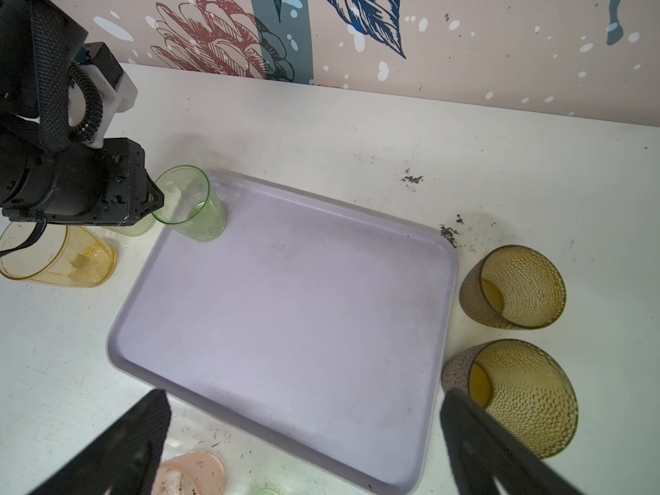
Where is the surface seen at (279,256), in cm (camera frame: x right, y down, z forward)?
(-6.9, 1.1, 36.3)

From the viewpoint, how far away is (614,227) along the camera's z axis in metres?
0.373

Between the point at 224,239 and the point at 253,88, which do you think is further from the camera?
the point at 253,88

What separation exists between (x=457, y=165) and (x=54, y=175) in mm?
439

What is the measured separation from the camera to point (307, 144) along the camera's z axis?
1.387 feet

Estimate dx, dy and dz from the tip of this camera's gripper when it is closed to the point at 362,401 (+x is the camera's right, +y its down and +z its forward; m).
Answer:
(0.043, 0.108, 0.215)

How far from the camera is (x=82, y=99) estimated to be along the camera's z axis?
190 mm

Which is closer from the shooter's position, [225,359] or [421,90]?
[225,359]

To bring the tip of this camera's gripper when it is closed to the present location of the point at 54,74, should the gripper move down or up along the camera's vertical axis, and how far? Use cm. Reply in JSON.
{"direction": "up", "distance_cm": 13.8}

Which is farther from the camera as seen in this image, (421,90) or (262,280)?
(421,90)

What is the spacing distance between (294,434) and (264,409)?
4.0 cm

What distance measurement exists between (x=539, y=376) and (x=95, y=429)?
18.10 inches

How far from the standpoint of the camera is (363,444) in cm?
29.8

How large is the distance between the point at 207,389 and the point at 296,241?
0.647 feet

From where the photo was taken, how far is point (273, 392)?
1.027 ft

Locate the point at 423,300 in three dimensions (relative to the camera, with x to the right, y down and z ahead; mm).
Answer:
(109, 58, 343)

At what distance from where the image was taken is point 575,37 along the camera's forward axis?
0.360m

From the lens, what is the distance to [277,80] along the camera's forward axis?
1.589ft

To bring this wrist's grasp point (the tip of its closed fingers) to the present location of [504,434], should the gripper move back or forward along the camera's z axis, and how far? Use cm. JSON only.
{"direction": "back", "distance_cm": 1.8}

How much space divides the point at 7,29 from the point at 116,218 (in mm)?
126

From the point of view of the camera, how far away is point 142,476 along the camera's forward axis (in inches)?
3.04

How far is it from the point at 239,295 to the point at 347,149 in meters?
0.251

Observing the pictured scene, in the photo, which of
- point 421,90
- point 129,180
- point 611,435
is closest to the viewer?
point 129,180

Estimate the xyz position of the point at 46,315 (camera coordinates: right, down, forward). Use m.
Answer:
(-0.383, 0.086, 0.344)

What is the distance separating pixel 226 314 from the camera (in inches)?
13.38

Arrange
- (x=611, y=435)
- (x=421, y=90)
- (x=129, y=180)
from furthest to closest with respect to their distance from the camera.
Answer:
(x=421, y=90) → (x=611, y=435) → (x=129, y=180)

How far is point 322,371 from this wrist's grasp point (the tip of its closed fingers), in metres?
0.240
